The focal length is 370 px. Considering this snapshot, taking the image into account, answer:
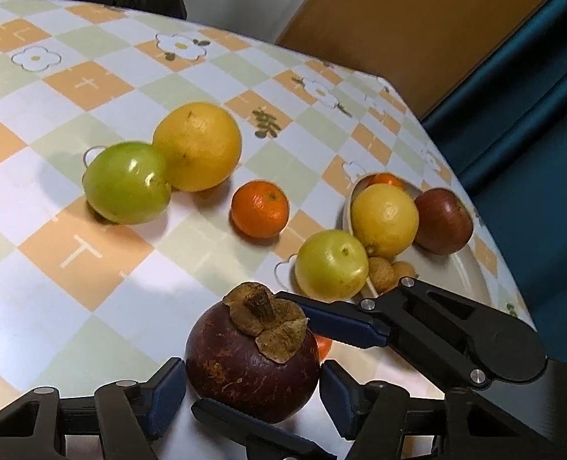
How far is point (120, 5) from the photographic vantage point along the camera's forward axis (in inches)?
31.89

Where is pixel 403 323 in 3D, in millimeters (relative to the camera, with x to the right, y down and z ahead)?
(55, 41, 160)

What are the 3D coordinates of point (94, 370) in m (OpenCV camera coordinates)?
(-0.087, 0.063, 0.149)

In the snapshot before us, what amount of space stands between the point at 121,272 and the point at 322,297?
11.8cm

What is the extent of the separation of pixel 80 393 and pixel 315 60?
52.9cm

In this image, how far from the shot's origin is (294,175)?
31.5 centimetres

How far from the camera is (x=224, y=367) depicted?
13.0 centimetres

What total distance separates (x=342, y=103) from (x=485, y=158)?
1.172 ft

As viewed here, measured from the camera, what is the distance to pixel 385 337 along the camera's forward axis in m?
0.162

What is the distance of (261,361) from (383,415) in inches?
2.32

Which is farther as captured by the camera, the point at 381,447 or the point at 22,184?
the point at 22,184

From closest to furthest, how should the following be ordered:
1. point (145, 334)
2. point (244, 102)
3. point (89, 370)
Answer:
point (89, 370) → point (145, 334) → point (244, 102)

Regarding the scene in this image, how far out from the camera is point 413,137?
544mm

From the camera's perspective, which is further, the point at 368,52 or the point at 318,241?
the point at 368,52

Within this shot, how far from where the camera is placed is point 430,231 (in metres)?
0.329

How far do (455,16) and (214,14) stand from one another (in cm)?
84.3

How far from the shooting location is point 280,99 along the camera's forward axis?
0.383 m

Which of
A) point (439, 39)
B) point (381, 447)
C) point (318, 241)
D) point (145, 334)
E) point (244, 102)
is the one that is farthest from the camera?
point (439, 39)

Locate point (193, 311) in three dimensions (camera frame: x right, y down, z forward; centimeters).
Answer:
(-4.9, 4.4, 19.6)

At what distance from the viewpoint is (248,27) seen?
1.143 m

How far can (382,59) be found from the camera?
2.059 ft

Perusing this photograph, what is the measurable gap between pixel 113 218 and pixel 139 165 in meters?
0.032

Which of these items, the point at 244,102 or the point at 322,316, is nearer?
the point at 322,316
